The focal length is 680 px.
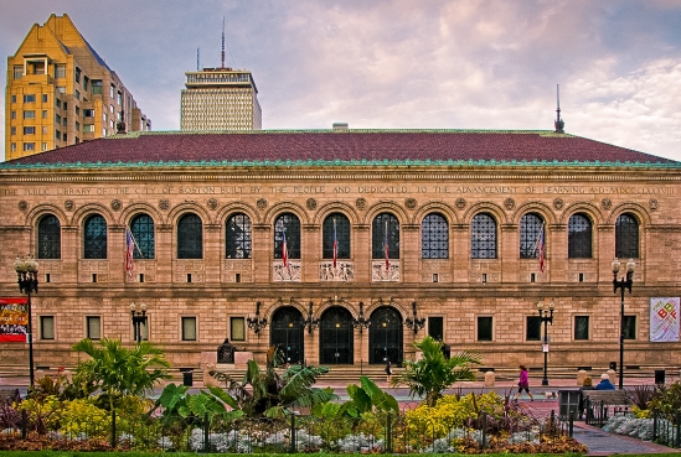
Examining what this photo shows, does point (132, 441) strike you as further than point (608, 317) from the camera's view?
No

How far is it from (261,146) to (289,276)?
9.39 meters

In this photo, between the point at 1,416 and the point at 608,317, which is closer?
the point at 1,416

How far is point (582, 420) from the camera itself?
2392 centimetres

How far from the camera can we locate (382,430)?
1806 cm

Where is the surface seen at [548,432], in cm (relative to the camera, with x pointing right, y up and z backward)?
(565, -555, -1834)

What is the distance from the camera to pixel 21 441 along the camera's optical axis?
17.2 metres

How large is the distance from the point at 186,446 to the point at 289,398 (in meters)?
3.70

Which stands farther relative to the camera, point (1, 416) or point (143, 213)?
point (143, 213)

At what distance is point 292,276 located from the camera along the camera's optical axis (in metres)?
42.3

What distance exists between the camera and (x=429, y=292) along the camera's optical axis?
4201cm

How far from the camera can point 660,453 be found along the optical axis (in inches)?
640

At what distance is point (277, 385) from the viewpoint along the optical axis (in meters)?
20.4

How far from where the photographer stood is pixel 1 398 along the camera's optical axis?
929 inches

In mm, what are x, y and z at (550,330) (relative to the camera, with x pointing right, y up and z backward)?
(13014, -6313, -42037)

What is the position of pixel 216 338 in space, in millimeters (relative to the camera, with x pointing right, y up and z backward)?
(-7643, -6807, -42189)

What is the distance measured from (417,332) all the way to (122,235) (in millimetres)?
19257

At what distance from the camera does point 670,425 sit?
18.9m

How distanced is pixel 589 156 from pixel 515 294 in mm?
10226

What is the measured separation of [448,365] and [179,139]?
3218cm

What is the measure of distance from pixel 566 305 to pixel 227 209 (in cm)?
2186
